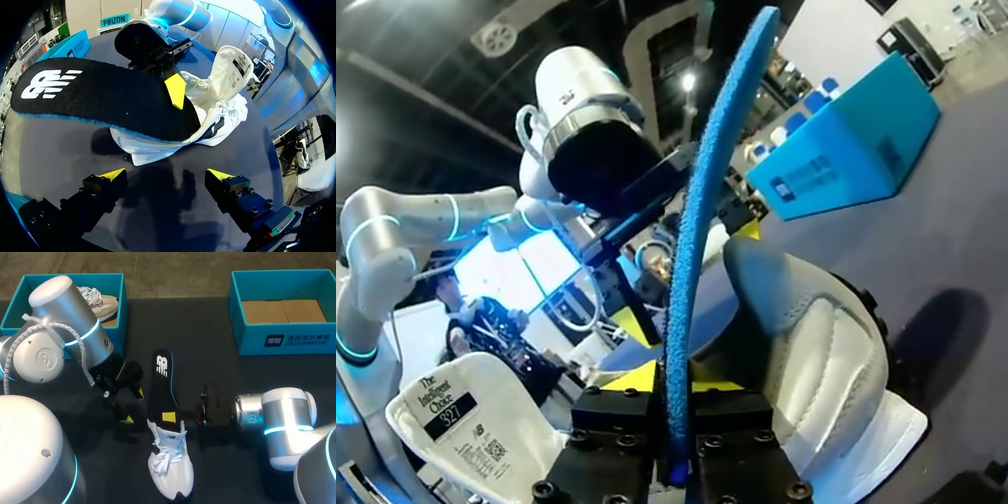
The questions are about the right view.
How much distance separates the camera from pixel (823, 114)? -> roughly 273 mm
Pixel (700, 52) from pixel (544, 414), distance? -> roughly 7080 mm
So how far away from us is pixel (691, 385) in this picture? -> roughly 89 mm
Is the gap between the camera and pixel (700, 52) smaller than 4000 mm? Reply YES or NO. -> NO
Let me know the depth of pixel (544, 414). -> roughly 1116 mm
